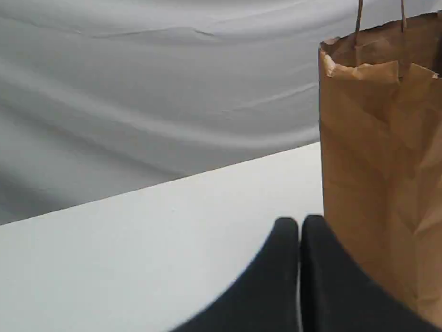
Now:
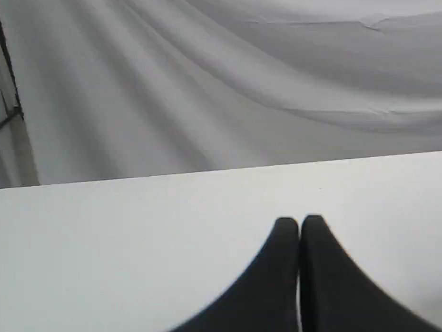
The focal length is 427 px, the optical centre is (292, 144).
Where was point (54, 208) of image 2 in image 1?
out of view
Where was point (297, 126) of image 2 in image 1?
[145, 141]
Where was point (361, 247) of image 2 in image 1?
[218, 260]
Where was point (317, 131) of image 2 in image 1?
[166, 142]
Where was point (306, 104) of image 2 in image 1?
[150, 118]
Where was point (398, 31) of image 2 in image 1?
[228, 39]
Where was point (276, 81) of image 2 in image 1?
[115, 100]
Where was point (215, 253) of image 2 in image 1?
[78, 300]
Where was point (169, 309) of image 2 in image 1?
out of view
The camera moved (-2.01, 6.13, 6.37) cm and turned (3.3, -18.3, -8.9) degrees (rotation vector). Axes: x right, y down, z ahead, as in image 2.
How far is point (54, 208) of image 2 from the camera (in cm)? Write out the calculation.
Same point in image 1: out of view, so can't triangulate
Depth: about 64.7 cm
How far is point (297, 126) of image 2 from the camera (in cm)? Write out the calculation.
Same point in image 1: (145, 141)
Lens distortion: small
Corrected for the turn = (145, 141) rotated by (-3.3, 18.3, 8.9) degrees = (287, 154)
Disparity in y = 154 - 126 = 28 px
Pixels from centre = 154 - 144 = 10 px
Depth = (focal length * move down - pixels from centre * move ahead) / disparity = (427 * 6.13 - 10 * 6.37) / 28 = (2617.51 - 63.7) / 28 = 2553.81 / 28 = 91.2 cm
